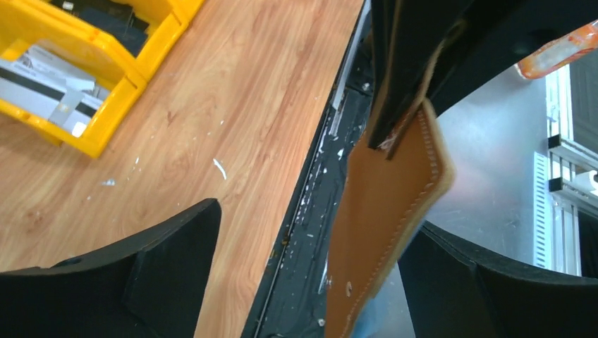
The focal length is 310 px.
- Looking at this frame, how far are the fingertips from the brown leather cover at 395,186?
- 5.8 centimeters
